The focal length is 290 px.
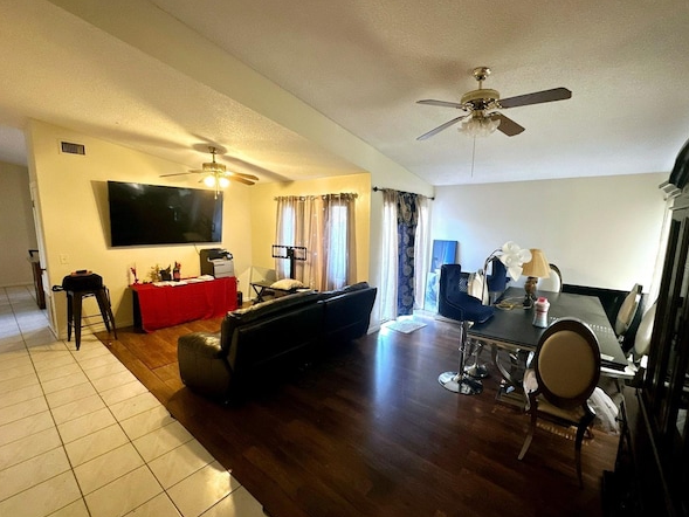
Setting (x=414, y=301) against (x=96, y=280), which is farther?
(x=414, y=301)

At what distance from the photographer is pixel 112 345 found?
3.71m

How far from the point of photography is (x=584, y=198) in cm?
411

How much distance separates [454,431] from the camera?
87.4 inches

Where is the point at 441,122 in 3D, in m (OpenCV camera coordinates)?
(0.97, -1.35, 2.89)

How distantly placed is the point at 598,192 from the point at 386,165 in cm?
302

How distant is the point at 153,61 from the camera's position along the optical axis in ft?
6.81

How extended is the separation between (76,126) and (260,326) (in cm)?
352

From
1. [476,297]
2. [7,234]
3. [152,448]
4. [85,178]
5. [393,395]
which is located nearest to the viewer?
[152,448]

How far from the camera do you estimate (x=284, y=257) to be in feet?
17.4

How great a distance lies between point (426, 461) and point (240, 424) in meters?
1.44

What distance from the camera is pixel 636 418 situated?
1.34 meters

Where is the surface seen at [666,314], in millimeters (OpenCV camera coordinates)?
(1500, 260, 1288)

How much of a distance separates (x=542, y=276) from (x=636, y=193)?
8.02ft

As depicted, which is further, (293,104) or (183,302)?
(183,302)

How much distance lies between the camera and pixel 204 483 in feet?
5.84

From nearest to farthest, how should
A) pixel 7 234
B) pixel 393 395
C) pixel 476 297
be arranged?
pixel 393 395 < pixel 476 297 < pixel 7 234

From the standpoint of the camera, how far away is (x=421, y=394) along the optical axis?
271cm

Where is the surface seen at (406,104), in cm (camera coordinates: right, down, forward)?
(57, -139, 264)

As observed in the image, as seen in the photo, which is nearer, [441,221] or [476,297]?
[476,297]

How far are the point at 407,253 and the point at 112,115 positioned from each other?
408 cm

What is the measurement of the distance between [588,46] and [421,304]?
426 centimetres

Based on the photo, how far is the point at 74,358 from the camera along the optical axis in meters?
3.34
